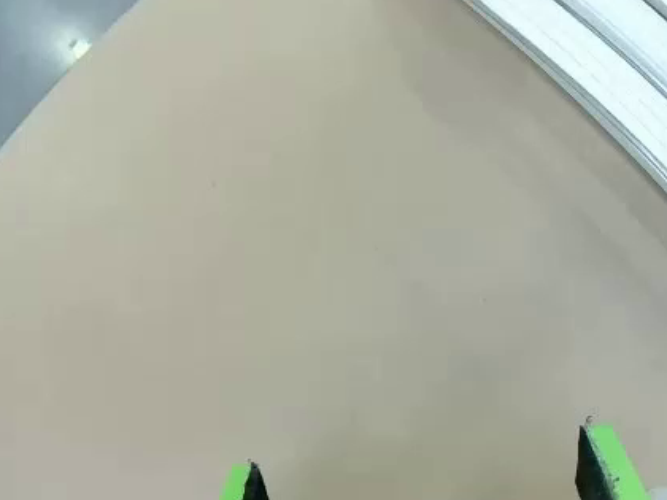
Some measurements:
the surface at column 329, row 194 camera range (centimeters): 27
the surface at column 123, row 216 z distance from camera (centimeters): 30
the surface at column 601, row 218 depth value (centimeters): 23
